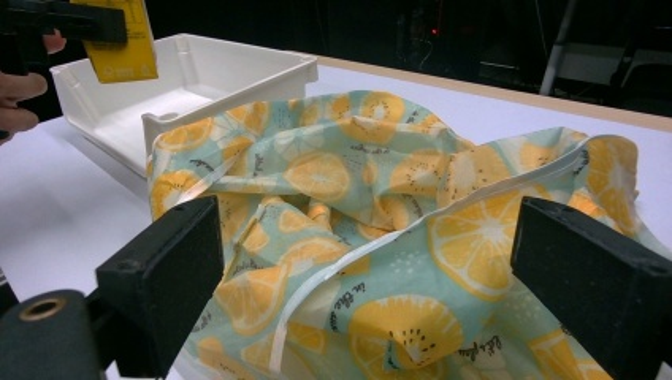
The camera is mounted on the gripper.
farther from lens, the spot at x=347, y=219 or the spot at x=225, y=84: spot at x=225, y=84
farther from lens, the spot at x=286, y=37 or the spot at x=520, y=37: spot at x=520, y=37
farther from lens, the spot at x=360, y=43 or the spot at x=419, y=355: spot at x=360, y=43
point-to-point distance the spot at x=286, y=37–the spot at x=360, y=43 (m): 0.4
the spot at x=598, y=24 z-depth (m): 1.6
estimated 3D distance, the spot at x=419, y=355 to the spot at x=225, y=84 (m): 0.5
